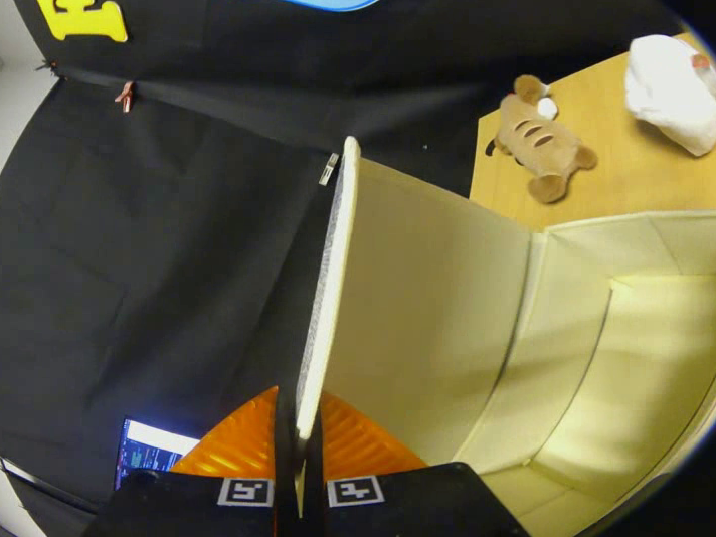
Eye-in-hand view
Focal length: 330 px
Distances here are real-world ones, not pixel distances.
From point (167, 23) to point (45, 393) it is 1.277 meters.
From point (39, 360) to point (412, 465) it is 1.143 meters.
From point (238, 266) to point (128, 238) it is 0.340 meters.
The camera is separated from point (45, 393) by 0.606 meters.
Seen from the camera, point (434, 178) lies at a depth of 0.885 meters.
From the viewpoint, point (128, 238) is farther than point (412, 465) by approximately 0.671 meters.
